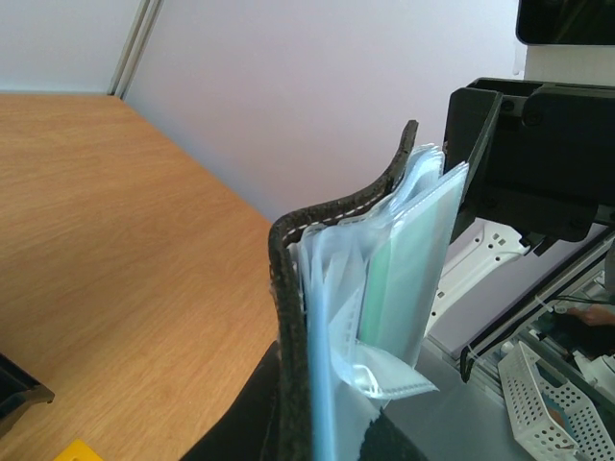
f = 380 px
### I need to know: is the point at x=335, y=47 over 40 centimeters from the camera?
yep

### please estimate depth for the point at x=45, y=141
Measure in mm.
Maybe 612 millimeters.

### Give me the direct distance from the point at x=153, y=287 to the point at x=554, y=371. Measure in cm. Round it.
Estimated: 93 centimeters.

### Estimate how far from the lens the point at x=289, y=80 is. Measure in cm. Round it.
77 centimeters from the camera.

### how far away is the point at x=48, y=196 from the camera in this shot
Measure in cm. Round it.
Estimated at 53 centimeters.

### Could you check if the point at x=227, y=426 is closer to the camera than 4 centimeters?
nope

